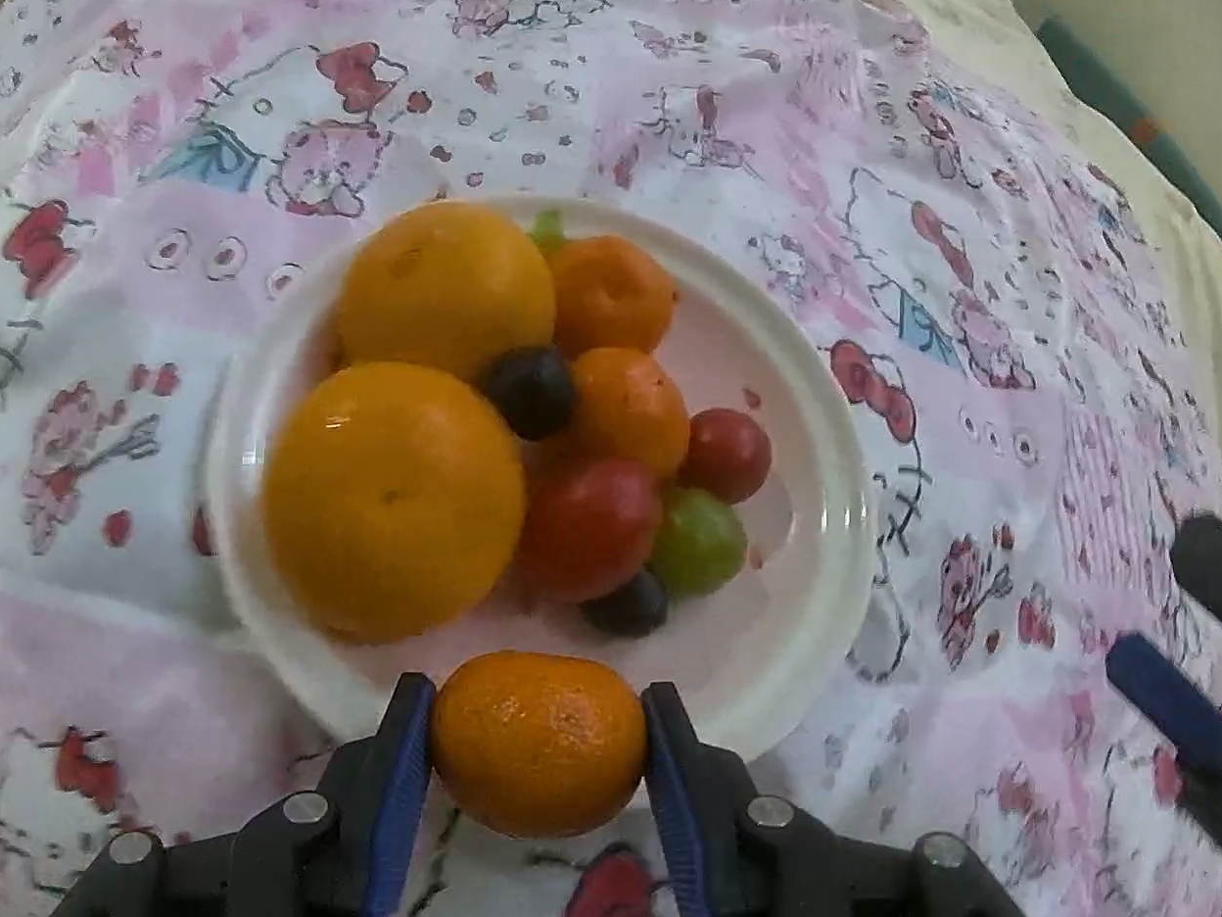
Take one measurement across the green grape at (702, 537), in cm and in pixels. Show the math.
Actual size ≈ 3.0 cm
Edges: (686, 599), (714, 496)
Size in the image = √((714 − 686)² + (599 − 496)²) = 107 px
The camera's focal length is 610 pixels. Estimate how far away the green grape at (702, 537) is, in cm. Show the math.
Depth = focal length × actual size ÷ size in the image = 610 × 3.0 ÷ 107 = 17.1 cm
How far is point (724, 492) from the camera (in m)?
0.176
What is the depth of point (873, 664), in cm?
17.7
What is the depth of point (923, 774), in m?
0.173
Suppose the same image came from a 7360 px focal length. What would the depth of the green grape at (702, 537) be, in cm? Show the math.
Depth = focal length × actual size ÷ size in the image = 7360 × 3.0 ÷ 107 = 206.4 cm
